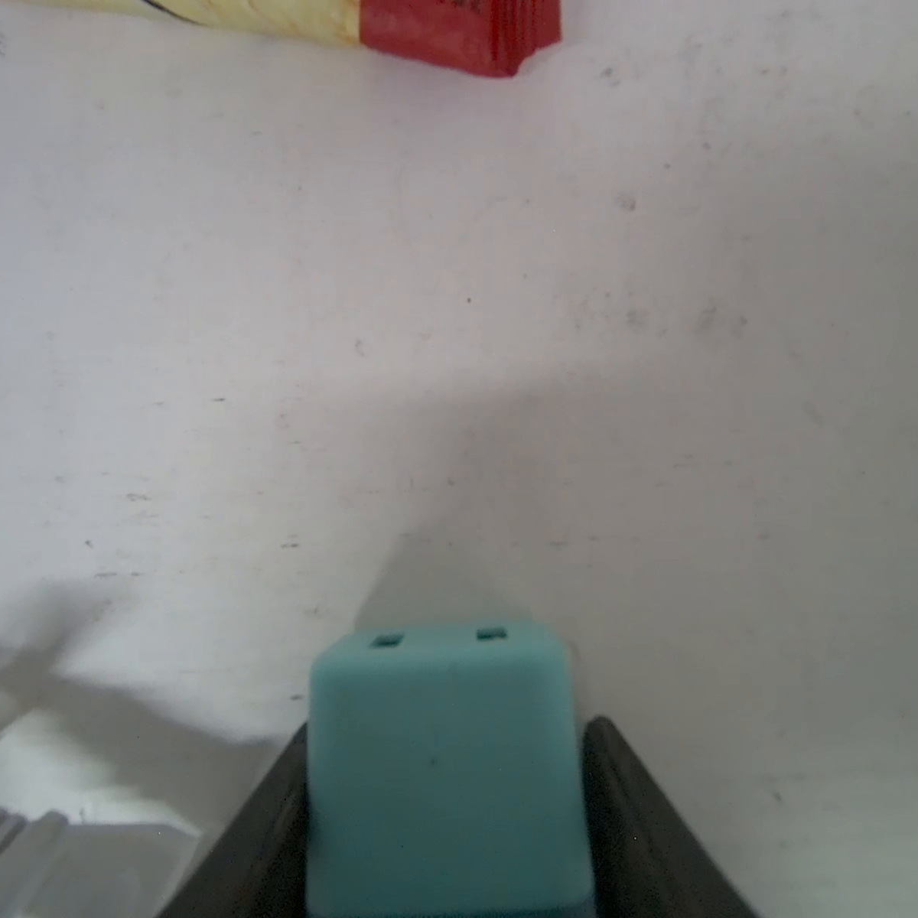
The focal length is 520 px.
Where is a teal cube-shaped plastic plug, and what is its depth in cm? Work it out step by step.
Pixel: (445, 747)
Edge pixels: (308, 769), (580, 769)
Span in the image = 580 - 308 = 272 px
True span: about 4.0 cm
Distance from the camera = focal length * true span / span in the image = 520 * 4.0 / 272 = 7.6 cm
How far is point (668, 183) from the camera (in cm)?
10.8
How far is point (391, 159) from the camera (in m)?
0.110
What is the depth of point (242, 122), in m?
0.112
